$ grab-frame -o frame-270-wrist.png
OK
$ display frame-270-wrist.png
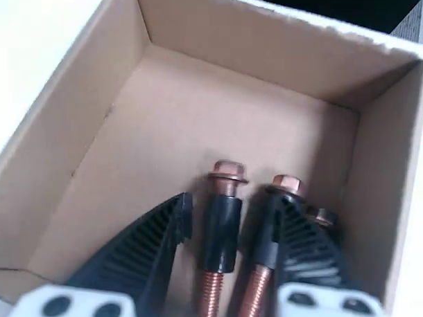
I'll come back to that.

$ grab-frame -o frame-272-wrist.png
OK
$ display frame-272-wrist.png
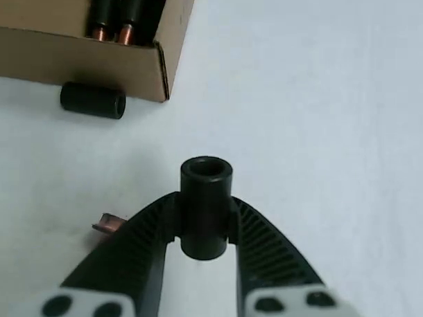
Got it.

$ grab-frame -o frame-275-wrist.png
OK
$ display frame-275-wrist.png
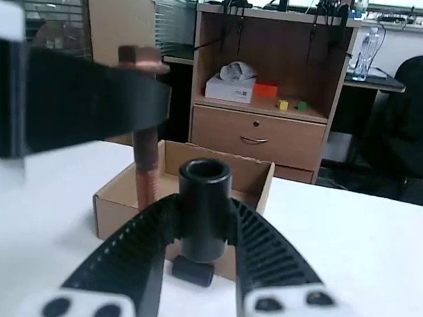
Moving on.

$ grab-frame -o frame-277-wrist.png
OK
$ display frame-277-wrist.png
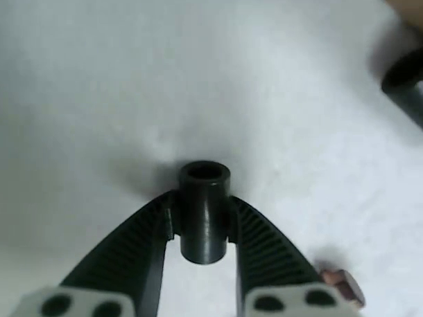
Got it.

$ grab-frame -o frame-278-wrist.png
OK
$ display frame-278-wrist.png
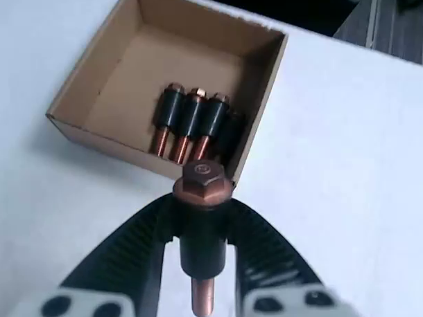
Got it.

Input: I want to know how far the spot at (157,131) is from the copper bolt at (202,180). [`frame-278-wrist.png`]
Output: approx. 17.7 cm
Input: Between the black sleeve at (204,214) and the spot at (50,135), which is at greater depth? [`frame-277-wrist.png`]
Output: the spot at (50,135)
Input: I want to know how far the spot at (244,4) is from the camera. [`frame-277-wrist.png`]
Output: approx. 12.4 cm
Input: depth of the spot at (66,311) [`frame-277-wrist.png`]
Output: approx. 7.3 cm
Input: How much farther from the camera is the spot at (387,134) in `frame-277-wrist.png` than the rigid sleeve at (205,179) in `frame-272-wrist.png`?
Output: 2.7 cm
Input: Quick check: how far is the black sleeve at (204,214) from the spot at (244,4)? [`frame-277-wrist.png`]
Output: approx. 8.5 cm
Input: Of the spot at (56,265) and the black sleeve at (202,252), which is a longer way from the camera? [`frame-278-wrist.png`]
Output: the spot at (56,265)
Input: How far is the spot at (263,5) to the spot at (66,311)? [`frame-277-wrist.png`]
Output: approx. 12.1 cm
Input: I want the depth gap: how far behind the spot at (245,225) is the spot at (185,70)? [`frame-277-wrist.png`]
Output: approx. 2.1 cm
